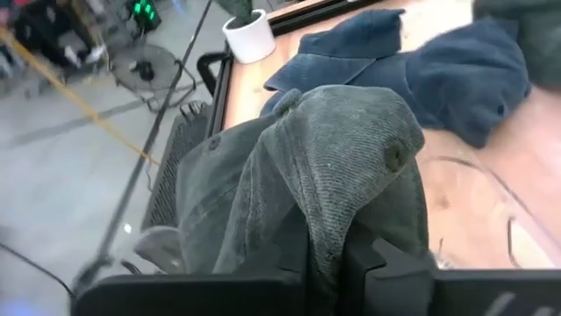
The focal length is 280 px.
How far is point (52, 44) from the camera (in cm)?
364.4
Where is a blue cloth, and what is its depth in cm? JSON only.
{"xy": [458, 79], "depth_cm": 28.6}
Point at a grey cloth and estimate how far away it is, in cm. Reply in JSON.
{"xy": [320, 156], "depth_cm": 9.0}
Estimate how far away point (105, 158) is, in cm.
225.7
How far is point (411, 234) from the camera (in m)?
0.113
